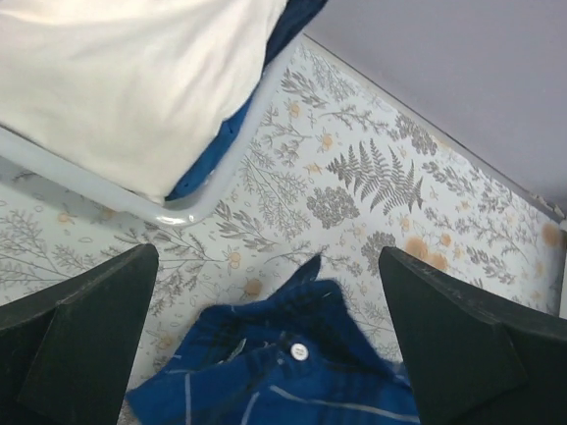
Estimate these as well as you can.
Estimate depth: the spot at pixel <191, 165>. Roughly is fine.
31 centimeters
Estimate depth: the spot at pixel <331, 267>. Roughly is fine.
46 centimeters
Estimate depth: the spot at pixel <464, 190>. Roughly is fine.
58 centimeters
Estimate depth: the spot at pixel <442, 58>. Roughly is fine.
49 centimeters
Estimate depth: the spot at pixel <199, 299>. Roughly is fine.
39 centimeters
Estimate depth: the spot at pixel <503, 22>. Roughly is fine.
43 centimeters
